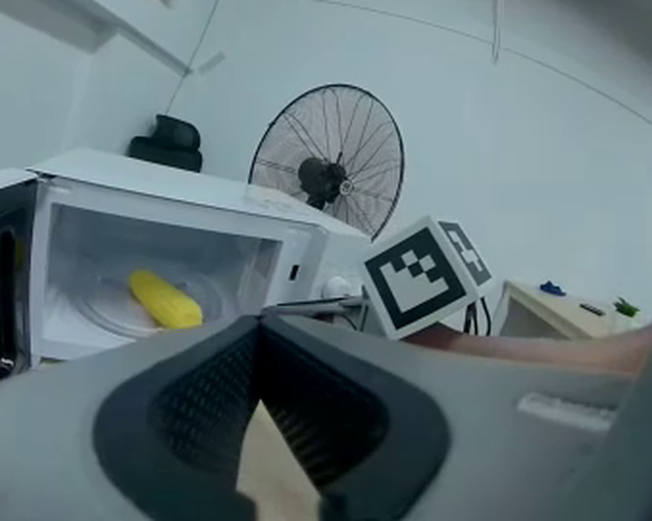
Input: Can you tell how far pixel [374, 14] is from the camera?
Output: 53.7 inches
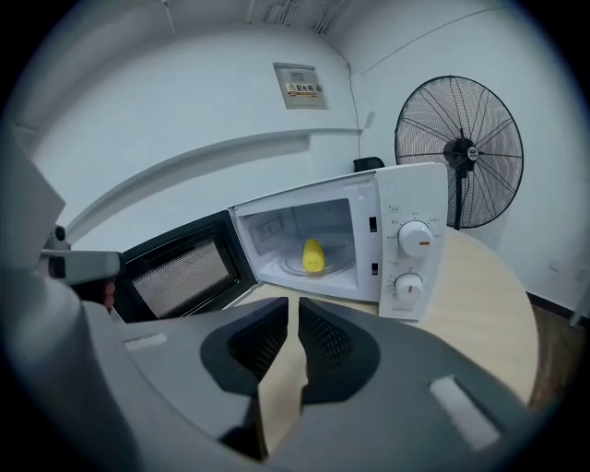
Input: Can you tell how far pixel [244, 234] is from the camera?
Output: 14.7 inches
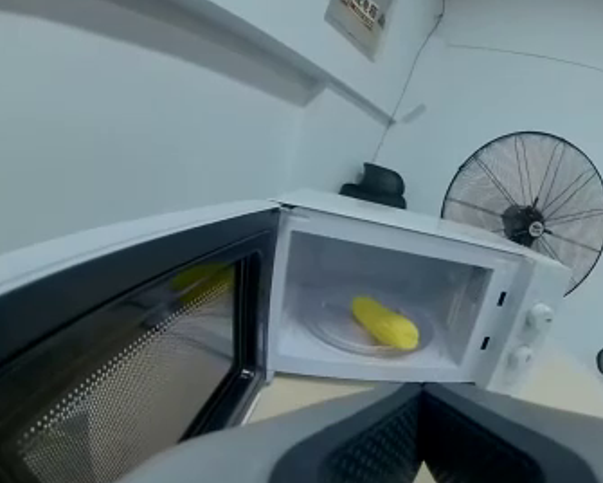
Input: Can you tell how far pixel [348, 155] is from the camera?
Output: 60.9 inches
